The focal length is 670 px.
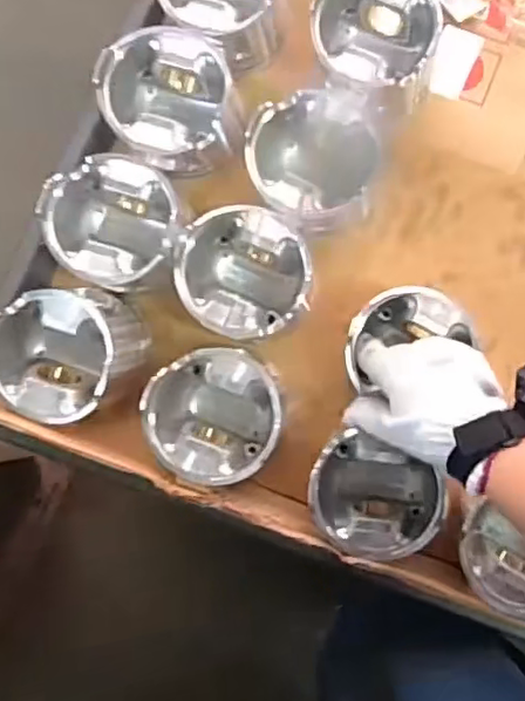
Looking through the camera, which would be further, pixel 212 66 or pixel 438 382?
pixel 212 66

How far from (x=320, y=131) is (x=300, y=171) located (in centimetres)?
4.9

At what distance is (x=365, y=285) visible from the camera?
0.642 metres

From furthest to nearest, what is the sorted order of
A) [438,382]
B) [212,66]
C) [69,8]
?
[69,8]
[212,66]
[438,382]

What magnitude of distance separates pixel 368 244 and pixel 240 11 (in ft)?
0.790

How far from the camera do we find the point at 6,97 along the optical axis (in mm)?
1418

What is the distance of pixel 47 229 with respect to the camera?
23.44 inches

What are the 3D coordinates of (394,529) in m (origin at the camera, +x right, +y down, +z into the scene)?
(0.112, 0.148, 0.557)

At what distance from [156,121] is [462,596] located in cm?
48.0

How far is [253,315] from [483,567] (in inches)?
11.15

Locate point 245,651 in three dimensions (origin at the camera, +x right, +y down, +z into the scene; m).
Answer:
(-0.026, 0.648, 1.511)

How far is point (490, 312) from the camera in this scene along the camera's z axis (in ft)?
2.051

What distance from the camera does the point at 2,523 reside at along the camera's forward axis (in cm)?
130.8

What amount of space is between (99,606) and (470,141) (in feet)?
4.030

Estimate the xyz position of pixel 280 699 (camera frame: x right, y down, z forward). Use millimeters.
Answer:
(49, 744, 1487)

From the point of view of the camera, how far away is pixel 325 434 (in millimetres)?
637

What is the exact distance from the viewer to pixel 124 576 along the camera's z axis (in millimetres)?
1462

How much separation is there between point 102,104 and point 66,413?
0.863 feet

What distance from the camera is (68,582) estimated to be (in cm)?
143.0

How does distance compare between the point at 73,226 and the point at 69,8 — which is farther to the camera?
the point at 69,8

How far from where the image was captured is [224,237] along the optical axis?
24.11 inches

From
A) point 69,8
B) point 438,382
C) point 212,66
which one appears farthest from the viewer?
point 69,8
